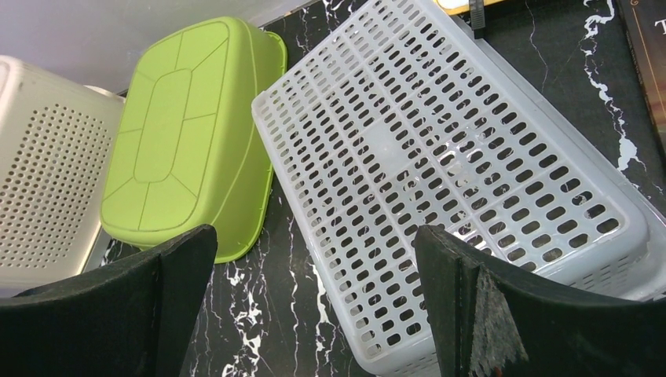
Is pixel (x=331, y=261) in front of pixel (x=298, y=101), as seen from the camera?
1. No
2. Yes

2

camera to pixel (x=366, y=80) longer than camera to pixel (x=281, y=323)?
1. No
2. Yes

1

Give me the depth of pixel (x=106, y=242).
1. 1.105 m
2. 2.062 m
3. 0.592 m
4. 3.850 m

3

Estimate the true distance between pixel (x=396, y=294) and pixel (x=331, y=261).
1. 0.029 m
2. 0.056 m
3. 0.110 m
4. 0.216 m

2

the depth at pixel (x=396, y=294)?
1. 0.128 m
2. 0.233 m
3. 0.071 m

2

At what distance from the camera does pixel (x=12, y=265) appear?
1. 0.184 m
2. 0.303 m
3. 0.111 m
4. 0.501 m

4

